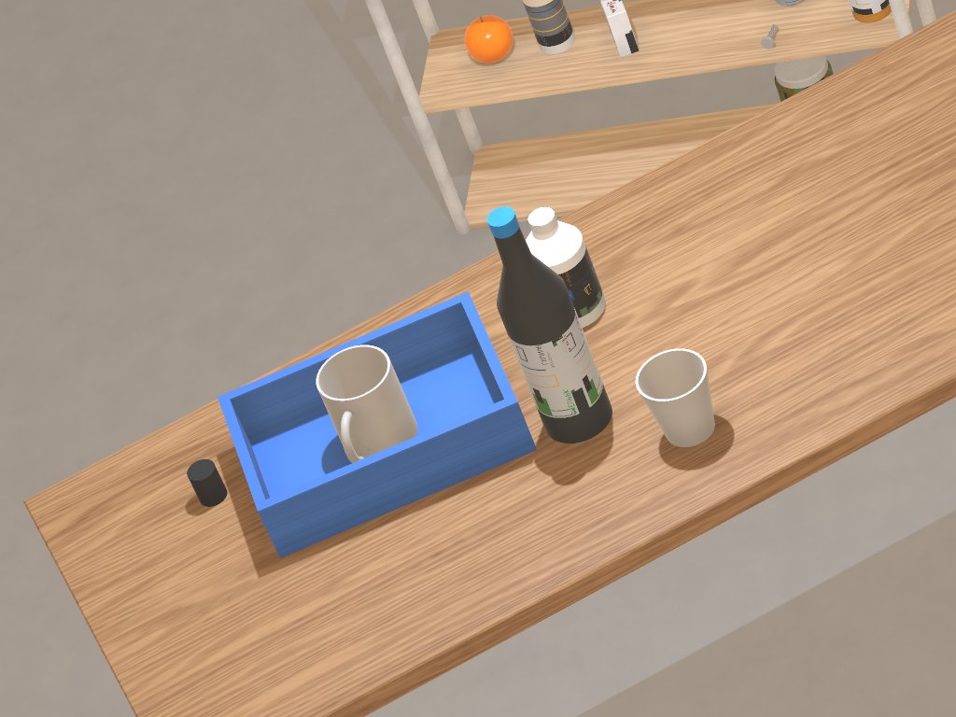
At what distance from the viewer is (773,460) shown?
402.3cm

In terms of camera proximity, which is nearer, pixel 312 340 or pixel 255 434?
pixel 255 434

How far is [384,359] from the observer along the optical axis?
4.175 metres

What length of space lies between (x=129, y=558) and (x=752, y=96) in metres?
1.832

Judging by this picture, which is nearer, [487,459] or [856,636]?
[487,459]

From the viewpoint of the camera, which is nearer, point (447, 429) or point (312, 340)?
point (447, 429)

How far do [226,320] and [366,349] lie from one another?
1.558m

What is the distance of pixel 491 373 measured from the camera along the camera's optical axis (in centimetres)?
421.8

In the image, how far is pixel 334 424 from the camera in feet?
13.705

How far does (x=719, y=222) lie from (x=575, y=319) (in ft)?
1.107

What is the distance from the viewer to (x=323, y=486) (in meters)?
4.088

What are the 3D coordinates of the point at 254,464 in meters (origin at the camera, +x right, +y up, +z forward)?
(-0.242, -0.115, 4.168)

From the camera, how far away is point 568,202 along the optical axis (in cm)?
567.3

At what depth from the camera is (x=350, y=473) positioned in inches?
160.92

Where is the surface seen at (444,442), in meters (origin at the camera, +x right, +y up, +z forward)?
(-0.035, -0.090, 4.097)

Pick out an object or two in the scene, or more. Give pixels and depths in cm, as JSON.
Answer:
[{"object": "cup", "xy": [678, 395], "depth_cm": 409.7}]

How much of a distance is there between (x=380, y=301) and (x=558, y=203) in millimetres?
301

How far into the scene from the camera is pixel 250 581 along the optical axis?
13.522ft
